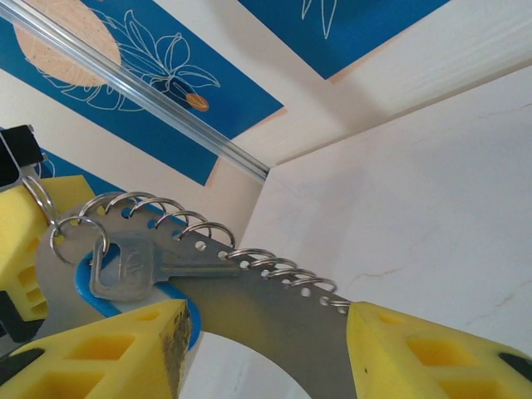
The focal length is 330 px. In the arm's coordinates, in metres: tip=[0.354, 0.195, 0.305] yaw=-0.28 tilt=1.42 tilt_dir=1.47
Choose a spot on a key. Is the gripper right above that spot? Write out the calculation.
Key: at (133, 270)
Where the gripper would land: below the image
Error right in the image ≈ -0.035 m
Error up in the image ≈ 0.021 m
Image right, in the arm's axes = (cos(yaw), sin(yaw)) = (cos(-0.28), sin(-0.28)) = (0.961, -0.276)
Image up, in the arm's axes = (-sin(yaw), cos(yaw)) = (0.276, 0.961)
Move = error right × image right + error up × image up = -0.035 × (0.961, -0.276) + 0.021 × (0.276, 0.961) = (-0.028, 0.030) m
Goal = tip + move = (0.354, 0.195) + (-0.028, 0.030) = (0.326, 0.225) m
Distance to move = √((-0.028)² + 0.030²) = 0.041 m
Lined up (within 0.02 m)? 0.041 ≥ 0.02, so no
